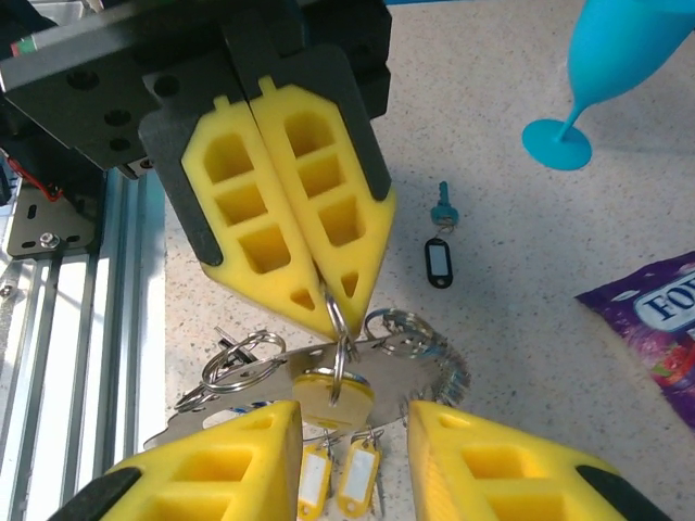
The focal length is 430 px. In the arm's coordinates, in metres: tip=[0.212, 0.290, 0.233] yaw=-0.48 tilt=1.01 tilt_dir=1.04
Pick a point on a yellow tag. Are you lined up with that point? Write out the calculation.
Yellow tag: at (355, 488)
Where the gripper would land if it went straight down: (329, 488)
Gap right in the image: about 0.017 m
Gap up in the image: about 0.000 m
Image right, in the arm's axes = (cos(yaw), sin(yaw)) = (cos(-0.48), sin(-0.48)) = (0.887, -0.462)
Image up, in the arm's axes = (-sin(yaw), cos(yaw)) = (0.462, 0.887)
Move = gap right * image right + gap up * image up = 0.017 * (0.887, -0.462) + 0.000 * (0.462, 0.887) = (0.015, -0.008) m
Goal = tip + move = (0.212, 0.290) + (0.015, -0.008) = (0.227, 0.282) m
Distance to move = sqrt(0.015^2 + (-0.008)^2) = 0.017 m
Lined up (within 0.02 m)? 0.017 < 0.02, so yes
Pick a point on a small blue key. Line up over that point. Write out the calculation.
Small blue key: at (445, 216)
Where the gripper would land if it went straight down: (329, 488)
Gap right in the image: about 0.104 m
Gap up in the image: about 0.225 m
Image right, in the arm's axes = (cos(yaw), sin(yaw)) = (cos(-0.48), sin(-0.48)) = (0.887, -0.462)
Image up, in the arm's axes = (-sin(yaw), cos(yaw)) = (0.462, 0.887)
Move = gap right * image right + gap up * image up = 0.104 * (0.887, -0.462) + 0.225 * (0.462, 0.887) = (0.196, 0.152) m
Goal = tip + move = (0.212, 0.290) + (0.196, 0.152) = (0.408, 0.442) m
Distance to move = sqrt(0.196^2 + 0.152^2) = 0.248 m
Lined up before the move (within 0.02 m)? 0.248 >= 0.02, so no
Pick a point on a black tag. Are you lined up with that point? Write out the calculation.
Black tag: at (438, 257)
Where the gripper would land if it went straight down: (329, 488)
Gap right in the image: about 0.092 m
Gap up in the image: about 0.181 m
Image right, in the arm's axes = (cos(yaw), sin(yaw)) = (cos(-0.48), sin(-0.48)) = (0.887, -0.462)
Image up, in the arm's axes = (-sin(yaw), cos(yaw)) = (0.462, 0.887)
Move = gap right * image right + gap up * image up = 0.092 * (0.887, -0.462) + 0.181 * (0.462, 0.887) = (0.165, 0.118) m
Goal = tip + move = (0.212, 0.290) + (0.165, 0.118) = (0.377, 0.408) m
Distance to move = sqrt(0.165^2 + 0.118^2) = 0.203 m
Lined up (within 0.02 m)? 0.203 >= 0.02, so no
